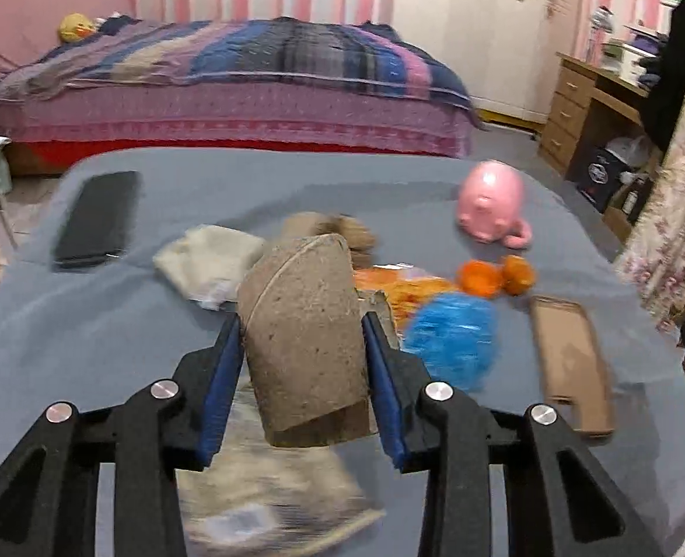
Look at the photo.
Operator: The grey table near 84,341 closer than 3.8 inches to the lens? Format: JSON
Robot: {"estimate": false}
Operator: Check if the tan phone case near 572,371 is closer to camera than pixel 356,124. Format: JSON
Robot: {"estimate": true}
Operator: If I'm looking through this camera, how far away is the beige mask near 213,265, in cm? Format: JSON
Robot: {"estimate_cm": 27.8}
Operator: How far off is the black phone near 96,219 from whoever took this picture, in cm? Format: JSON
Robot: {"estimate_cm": 31.1}
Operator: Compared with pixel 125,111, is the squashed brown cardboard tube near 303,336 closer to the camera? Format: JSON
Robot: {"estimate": true}
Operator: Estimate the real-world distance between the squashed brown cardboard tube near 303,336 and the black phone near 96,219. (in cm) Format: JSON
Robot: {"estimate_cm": 33.2}
